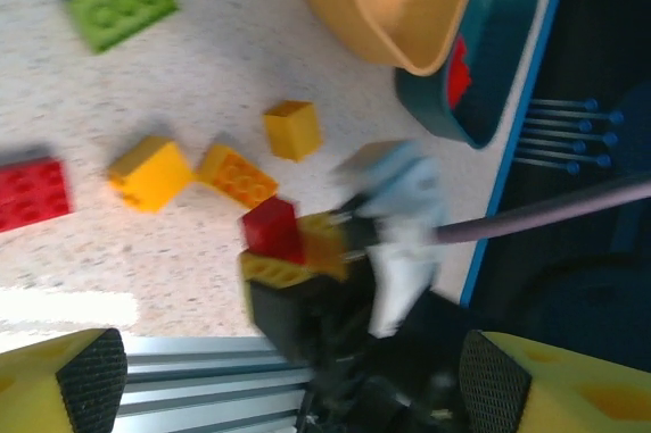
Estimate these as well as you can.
Which of the green brick seen at (113, 11) or the yellow brick seen at (151, 173) has the larger y coordinate if y increases downward in the image? Answer: the yellow brick
Quick one, camera's view: which side of the green brick seen at (113, 11) is closer to the gripper, left or right? Answer: right
If I nudge the yellow brick seen at (151, 173) horizontally to decrease its separation from the gripper, does it move right or left? Answer: right
